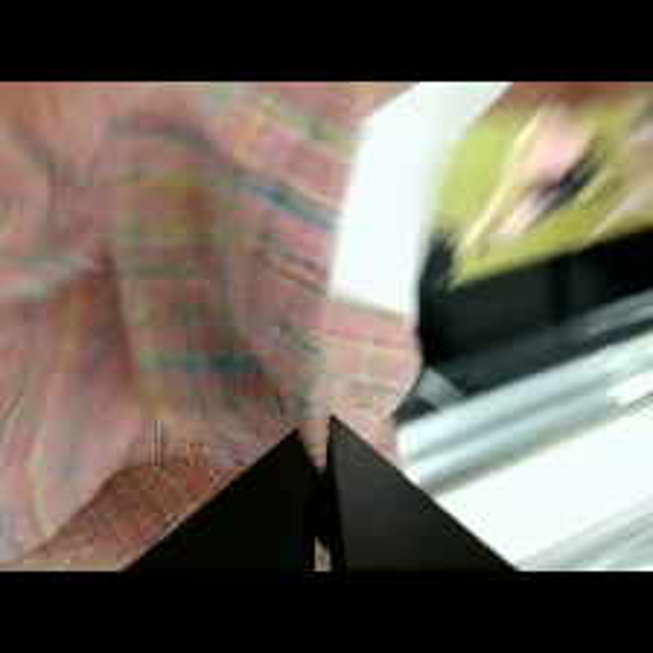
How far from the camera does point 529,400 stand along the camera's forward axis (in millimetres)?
420

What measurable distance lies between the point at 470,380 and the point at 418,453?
0.052 metres

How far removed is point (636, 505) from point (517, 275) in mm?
188

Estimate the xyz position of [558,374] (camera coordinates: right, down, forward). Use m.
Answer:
(0.154, 0.022, 0.426)

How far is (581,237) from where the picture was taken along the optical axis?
0.413m

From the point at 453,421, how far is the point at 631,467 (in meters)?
0.151

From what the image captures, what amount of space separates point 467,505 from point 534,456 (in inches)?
2.13

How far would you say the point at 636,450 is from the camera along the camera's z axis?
1.524ft

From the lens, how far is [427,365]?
15.31 inches

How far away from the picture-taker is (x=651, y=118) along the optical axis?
1.267 ft

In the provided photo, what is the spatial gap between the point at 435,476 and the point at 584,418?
112mm

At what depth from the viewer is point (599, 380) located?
0.440 m

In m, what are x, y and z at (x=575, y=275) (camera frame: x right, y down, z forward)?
(0.163, -0.038, 0.421)

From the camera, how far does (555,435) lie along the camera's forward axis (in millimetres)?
431

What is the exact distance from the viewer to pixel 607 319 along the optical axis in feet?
1.430

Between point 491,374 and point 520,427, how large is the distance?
0.041m

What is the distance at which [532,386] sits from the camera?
1.377ft

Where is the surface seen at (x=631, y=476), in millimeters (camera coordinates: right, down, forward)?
(216, 92, 464)
